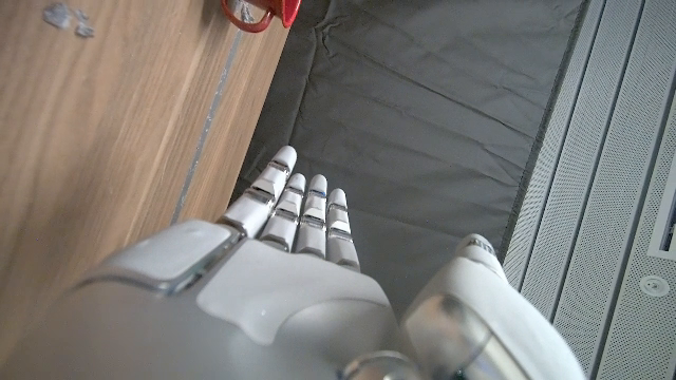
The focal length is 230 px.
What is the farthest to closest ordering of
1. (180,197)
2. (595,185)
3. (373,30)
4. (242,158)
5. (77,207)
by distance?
1. (595,185)
2. (373,30)
3. (242,158)
4. (180,197)
5. (77,207)

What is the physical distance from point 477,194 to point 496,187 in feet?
0.25

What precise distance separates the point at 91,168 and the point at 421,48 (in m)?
0.77

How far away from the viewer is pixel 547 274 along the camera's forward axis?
4.193 ft

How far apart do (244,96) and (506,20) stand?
830mm

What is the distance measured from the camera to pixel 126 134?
202 millimetres

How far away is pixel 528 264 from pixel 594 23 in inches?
52.51

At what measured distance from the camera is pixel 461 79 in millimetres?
720

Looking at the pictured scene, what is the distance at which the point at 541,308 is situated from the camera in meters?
1.25

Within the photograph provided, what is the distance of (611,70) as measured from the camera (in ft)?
4.20

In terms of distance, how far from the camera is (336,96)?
25.46 inches

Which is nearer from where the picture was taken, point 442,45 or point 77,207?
point 77,207

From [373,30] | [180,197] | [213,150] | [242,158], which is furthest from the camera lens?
[373,30]

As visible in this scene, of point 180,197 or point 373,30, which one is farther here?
point 373,30

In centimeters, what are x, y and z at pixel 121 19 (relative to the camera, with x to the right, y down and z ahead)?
(-15.5, -11.7, 16.5)

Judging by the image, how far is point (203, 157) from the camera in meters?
0.36

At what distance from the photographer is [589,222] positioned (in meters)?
1.17

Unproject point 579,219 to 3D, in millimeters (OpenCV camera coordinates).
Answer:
(1236, 100, 1222)

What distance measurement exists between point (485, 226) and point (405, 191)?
0.31 metres

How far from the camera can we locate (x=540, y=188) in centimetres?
140.5

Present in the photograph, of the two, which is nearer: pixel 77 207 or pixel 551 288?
pixel 77 207

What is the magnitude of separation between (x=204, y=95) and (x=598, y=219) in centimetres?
167.8

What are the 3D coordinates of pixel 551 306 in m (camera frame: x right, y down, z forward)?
(1.085, 0.518, 1.213)
